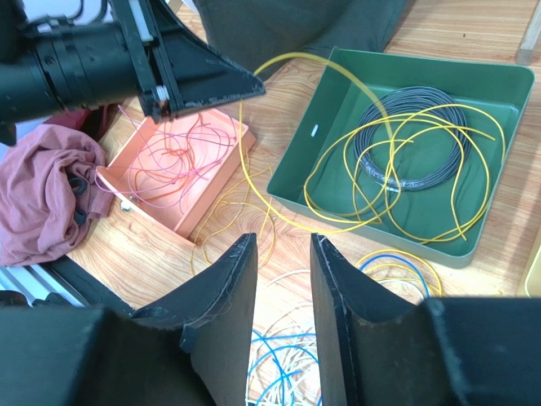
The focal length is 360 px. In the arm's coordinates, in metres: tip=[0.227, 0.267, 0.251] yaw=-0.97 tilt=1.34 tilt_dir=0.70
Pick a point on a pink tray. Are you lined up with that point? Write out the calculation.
Pink tray: at (176, 217)
Going straight down, the gripper lands at: (384, 314)
Error right in the picture ≈ -0.261 m
Error up in the picture ≈ 0.140 m
Picture right, in the arm's axes = (cos(yaw), sin(yaw)) = (cos(-0.97), sin(-0.97)) = (0.565, -0.825)
Picture up, in the arm's axes = (-sin(yaw), cos(yaw)) = (0.825, 0.565)
Move = error right * picture right + error up * picture up = -0.261 * (0.565, -0.825) + 0.140 * (0.825, 0.565) = (-0.032, 0.294) m
Goal = tip + move = (0.227, 0.267) + (-0.032, 0.294) = (0.195, 0.561) m
Length of the move = sqrt((-0.032)^2 + 0.294^2) = 0.296 m
Lined up (within 0.02 m)? 0.296 >= 0.02, so no
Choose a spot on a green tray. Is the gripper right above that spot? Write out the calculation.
Green tray: at (489, 86)
Going straight down, the gripper lands at: (384, 314)
Error right in the picture ≈ 0.130 m
Error up in the picture ≈ 0.203 m
Picture right, in the arm's axes = (cos(yaw), sin(yaw)) = (cos(-0.97), sin(-0.97)) = (0.565, -0.825)
Picture up, in the arm's axes = (-sin(yaw), cos(yaw)) = (0.825, 0.565)
Move = error right * picture right + error up * picture up = 0.130 * (0.565, -0.825) + 0.203 * (0.825, 0.565) = (0.241, 0.007) m
Goal = tip + move = (0.227, 0.267) + (0.241, 0.007) = (0.468, 0.274) m
Length of the move = sqrt(0.241^2 + 0.007^2) = 0.241 m
Lined up (within 0.02 m)? 0.241 >= 0.02, so no
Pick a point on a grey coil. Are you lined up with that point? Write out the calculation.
Grey coil: at (409, 99)
Going straight down, the gripper lands at: (384, 314)
Error right in the picture ≈ 0.057 m
Error up in the picture ≈ 0.224 m
Picture right, in the arm's axes = (cos(yaw), sin(yaw)) = (cos(-0.97), sin(-0.97)) = (0.565, -0.825)
Picture up, in the arm's axes = (-sin(yaw), cos(yaw)) = (0.825, 0.565)
Move = error right * picture right + error up * picture up = 0.057 * (0.565, -0.825) + 0.224 * (0.825, 0.565) = (0.217, 0.080) m
Goal = tip + move = (0.227, 0.267) + (0.217, 0.080) = (0.444, 0.347) m
Length of the move = sqrt(0.217^2 + 0.080^2) = 0.231 m
Lined up (within 0.02 m)? 0.231 >= 0.02, so no
